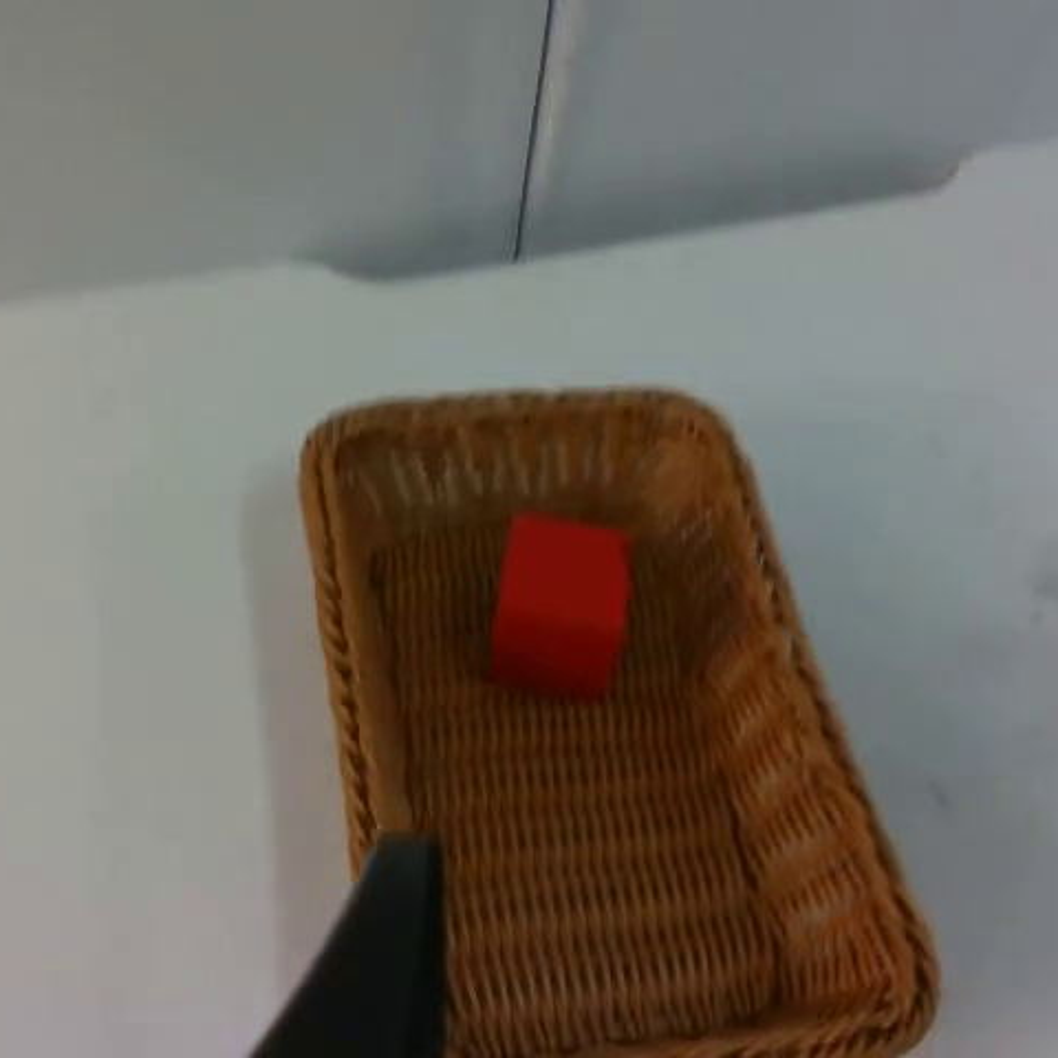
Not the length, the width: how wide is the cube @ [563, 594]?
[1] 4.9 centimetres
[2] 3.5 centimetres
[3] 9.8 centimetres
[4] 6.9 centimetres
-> [1] 4.9 centimetres
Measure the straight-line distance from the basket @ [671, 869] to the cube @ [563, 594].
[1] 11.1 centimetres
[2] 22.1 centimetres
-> [1] 11.1 centimetres
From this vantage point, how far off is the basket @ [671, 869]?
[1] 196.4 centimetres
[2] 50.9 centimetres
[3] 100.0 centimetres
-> [2] 50.9 centimetres
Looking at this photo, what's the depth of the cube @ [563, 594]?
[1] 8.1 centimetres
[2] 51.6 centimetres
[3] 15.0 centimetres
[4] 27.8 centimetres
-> [2] 51.6 centimetres
